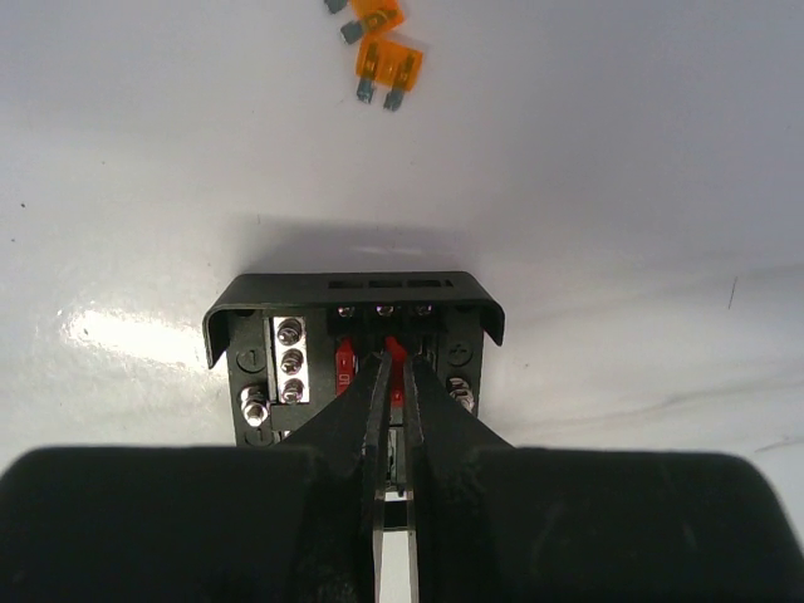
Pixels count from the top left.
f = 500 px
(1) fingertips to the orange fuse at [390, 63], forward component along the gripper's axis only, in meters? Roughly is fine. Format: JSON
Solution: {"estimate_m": 0.07}
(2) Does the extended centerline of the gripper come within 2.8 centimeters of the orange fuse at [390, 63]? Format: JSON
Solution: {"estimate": false}
